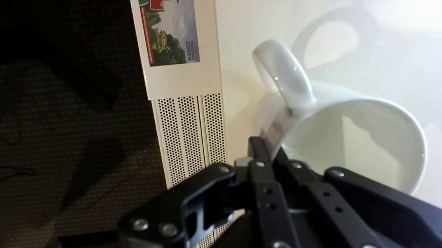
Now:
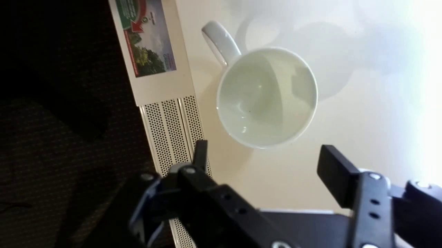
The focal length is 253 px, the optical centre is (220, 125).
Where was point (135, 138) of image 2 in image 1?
[146, 114]
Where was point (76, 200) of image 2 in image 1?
[82, 169]
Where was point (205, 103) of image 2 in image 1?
[236, 129]
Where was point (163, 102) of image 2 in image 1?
[179, 98]
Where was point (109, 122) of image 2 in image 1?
[120, 93]
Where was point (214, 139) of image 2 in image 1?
hidden
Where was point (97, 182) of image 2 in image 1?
[104, 153]
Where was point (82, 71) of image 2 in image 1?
[93, 35]
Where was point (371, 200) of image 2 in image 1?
on the gripper
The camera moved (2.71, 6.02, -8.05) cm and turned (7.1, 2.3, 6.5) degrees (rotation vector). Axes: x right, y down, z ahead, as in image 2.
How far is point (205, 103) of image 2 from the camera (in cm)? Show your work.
In image 1: (236, 129)
Lens distortion: small
Without the rotation = (236, 129) rotated by (-7.1, -2.3, -6.5) degrees = (228, 159)
Shift in y = 159 - 103 = 56 px
Pixels from centre = 159 - 125 = 34 px
Depth = (focal length * move down - pixels from centre * move ahead) / shift = (253 * 6.02 - 34 * (-8.05)) / 56 = (1523.06 - (-273.7)) / 56 = 1796.76 / 56 = 32.1 cm
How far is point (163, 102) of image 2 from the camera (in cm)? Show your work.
In image 1: (179, 98)
Lens distortion: small
Without the rotation = (179, 98) rotated by (-7.1, -2.3, -6.5) degrees = (168, 135)
Shift in y = 135 - 102 = 33 px
Pixels from centre = 135 - 125 = 10 px
Depth = (focal length * move down - pixels from centre * move ahead) / shift = (253 * 6.02 - 10 * (-8.05)) / 33 = (1523.06 - (-80.5)) / 33 = 1603.56 / 33 = 48.6 cm
